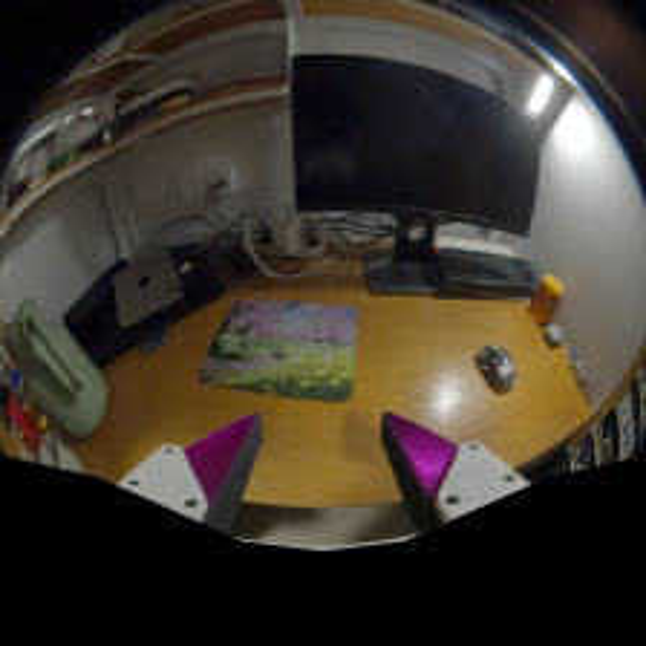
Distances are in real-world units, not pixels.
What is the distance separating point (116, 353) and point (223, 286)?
30.3cm

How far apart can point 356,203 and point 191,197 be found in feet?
1.651

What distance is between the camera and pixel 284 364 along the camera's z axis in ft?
1.368

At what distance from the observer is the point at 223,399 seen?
14.54 inches

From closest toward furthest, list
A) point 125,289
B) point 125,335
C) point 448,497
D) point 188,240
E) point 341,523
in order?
point 448,497 < point 125,335 < point 125,289 < point 188,240 < point 341,523

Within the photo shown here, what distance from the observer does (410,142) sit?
1.143 feet

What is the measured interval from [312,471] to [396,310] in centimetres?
35.7

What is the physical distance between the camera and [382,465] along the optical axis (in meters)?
0.294

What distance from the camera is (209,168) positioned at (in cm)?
56.3

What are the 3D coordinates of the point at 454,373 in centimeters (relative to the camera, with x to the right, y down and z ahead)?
(23.1, 9.1, 39.7)

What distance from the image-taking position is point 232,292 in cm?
56.4

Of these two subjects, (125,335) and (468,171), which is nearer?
(468,171)

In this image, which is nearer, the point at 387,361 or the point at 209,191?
the point at 387,361

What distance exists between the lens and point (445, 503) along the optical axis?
0.197 feet

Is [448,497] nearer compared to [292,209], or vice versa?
[448,497]

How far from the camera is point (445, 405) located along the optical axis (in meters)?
0.355

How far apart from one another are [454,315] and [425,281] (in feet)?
0.381

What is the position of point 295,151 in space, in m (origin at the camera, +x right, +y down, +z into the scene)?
(-0.049, -0.300, 0.368)

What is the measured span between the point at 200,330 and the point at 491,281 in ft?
2.227

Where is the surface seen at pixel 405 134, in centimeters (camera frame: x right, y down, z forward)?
(14.6, -33.6, 33.8)

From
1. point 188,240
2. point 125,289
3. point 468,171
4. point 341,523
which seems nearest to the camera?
point 468,171

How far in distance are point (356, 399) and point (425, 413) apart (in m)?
0.111

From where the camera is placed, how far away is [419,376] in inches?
15.67
